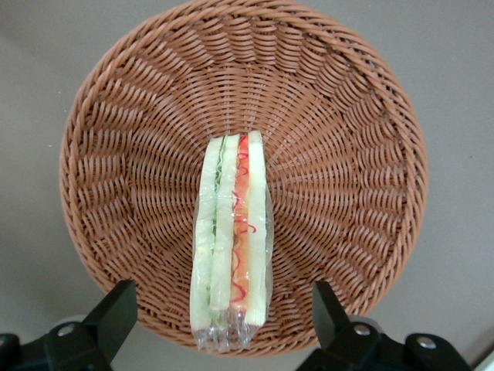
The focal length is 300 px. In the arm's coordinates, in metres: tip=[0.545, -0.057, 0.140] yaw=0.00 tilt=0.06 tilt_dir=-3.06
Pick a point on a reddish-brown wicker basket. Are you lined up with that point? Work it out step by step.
Reddish-brown wicker basket: pixel (347, 154)
Where the gripper would land: (232, 264)
Offset right in the image ≈ 0.094 m
Offset up in the image ≈ 0.064 m
Image right, in the arm's axes = (cos(yaw), sin(yaw)) = (cos(0.00), sin(0.00)) = (1.000, 0.000)
Image up, in the arm's axes = (-sin(yaw), cos(yaw)) = (0.000, 1.000)
Move = offset right × image right + offset up × image up = 0.094 × (1.000, 0.000) + 0.064 × (0.000, 1.000) = (0.094, 0.064) m
Target = tip + move = (0.545, -0.057) + (0.094, 0.064) = (0.639, 0.007) m
Length of the move = √(0.094² + 0.064²) = 0.114 m
Lined up (within 0.02 m)? 0.114 ≥ 0.02, so no
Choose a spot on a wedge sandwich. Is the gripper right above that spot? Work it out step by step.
Wedge sandwich: pixel (232, 233)
Where the gripper would land: (232, 264)
Offset right in the image ≈ -0.001 m
Offset up in the image ≈ 0.017 m
Image right, in the arm's axes = (cos(yaw), sin(yaw)) = (cos(0.00), sin(0.00)) = (1.000, 0.000)
Image up, in the arm's axes = (-sin(yaw), cos(yaw)) = (0.000, 1.000)
Move = offset right × image right + offset up × image up = -0.001 × (1.000, 0.000) + 0.017 × (0.000, 1.000) = (-0.001, 0.017) m
Target = tip + move = (0.545, -0.057) + (-0.001, 0.017) = (0.544, -0.040) m
Length of the move = √((-0.001)² + 0.017²) = 0.017 m
Lined up (within 0.02 m)? 0.017 < 0.02, so yes
